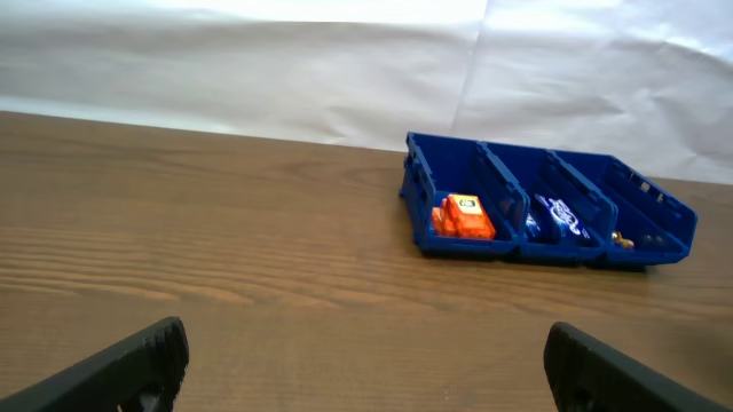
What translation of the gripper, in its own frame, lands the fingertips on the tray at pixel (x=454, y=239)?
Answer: right 0.080m, down 0.123m, forward 0.255m
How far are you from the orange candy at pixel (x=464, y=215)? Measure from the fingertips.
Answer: 0.319m
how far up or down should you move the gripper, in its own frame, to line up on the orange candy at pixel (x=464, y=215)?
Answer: down 0.110m
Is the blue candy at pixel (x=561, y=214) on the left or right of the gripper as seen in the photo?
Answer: right
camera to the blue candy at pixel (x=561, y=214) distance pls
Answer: 0.413m
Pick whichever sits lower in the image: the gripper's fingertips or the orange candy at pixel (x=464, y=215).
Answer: the gripper's fingertips
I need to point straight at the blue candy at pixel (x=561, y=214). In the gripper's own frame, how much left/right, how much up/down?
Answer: right 0.207m, down 0.118m
